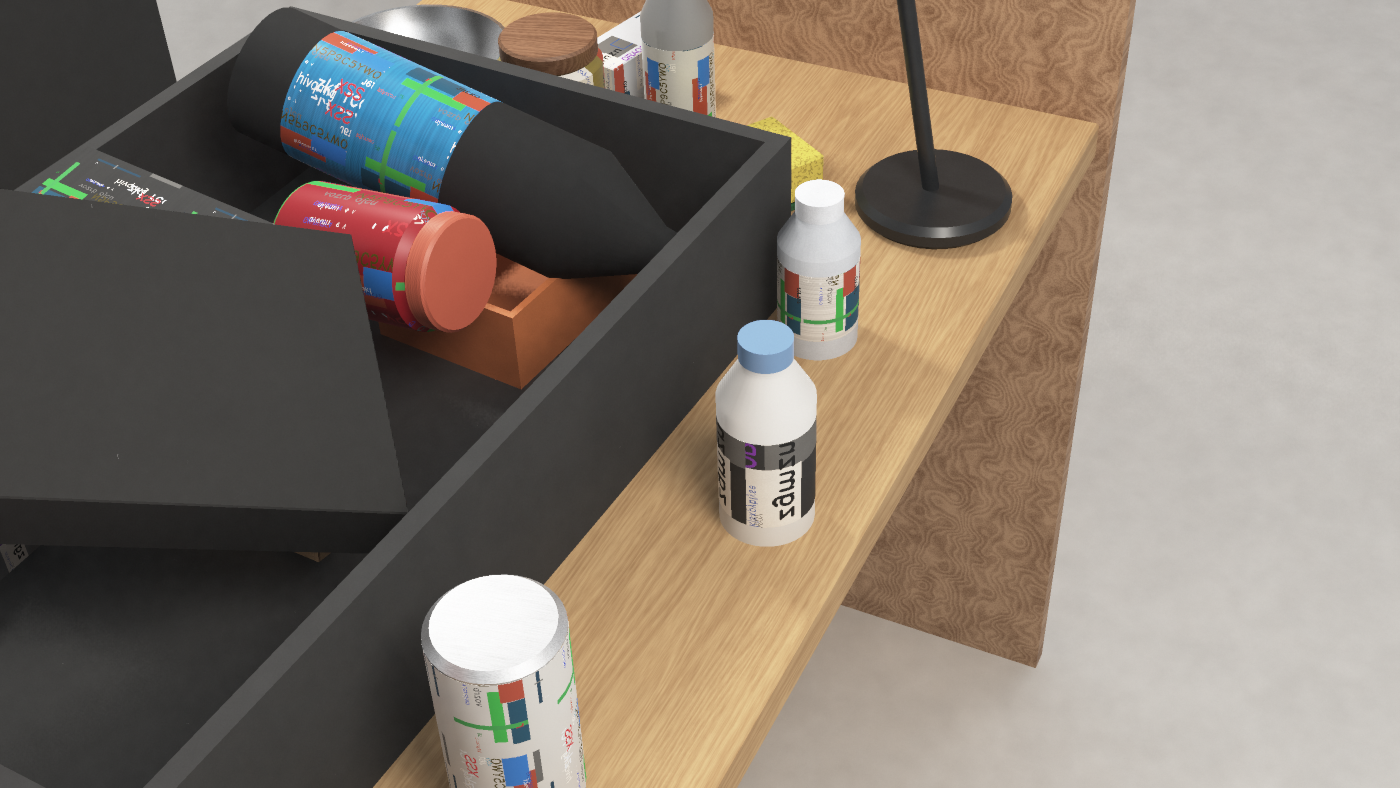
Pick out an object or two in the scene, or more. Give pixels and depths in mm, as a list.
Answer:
- can (504,685): 757 mm

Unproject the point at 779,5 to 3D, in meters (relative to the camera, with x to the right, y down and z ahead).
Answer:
(0.063, -0.308, 1.377)

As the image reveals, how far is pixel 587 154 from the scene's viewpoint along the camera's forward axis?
1060 mm

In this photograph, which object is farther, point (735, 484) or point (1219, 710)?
point (1219, 710)

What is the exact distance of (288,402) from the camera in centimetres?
88.8

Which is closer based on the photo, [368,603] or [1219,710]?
[368,603]

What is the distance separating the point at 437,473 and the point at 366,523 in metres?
0.15

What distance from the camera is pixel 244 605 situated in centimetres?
95.3

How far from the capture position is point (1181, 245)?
7.350ft

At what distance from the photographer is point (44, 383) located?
82.4 centimetres

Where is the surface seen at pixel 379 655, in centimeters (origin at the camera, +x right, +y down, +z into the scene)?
(-15.3, 12.5, 82.8)

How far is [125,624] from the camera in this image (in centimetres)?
94.5

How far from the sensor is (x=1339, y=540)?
1.83 meters

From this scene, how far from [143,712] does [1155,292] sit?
1.56m

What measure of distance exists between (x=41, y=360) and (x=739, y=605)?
37.9 centimetres

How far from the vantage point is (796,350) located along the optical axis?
1107 mm

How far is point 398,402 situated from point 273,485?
0.767 feet
